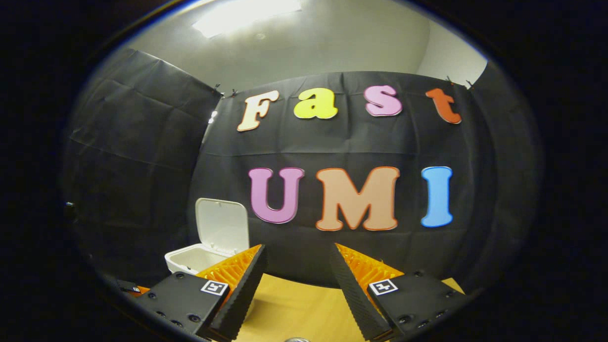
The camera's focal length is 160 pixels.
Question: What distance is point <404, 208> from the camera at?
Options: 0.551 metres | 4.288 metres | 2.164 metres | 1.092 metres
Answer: 0.551 metres

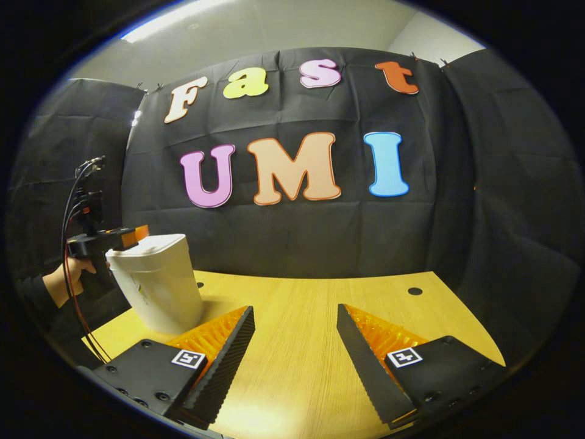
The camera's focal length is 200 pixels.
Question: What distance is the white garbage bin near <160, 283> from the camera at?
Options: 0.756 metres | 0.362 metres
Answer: 0.362 metres

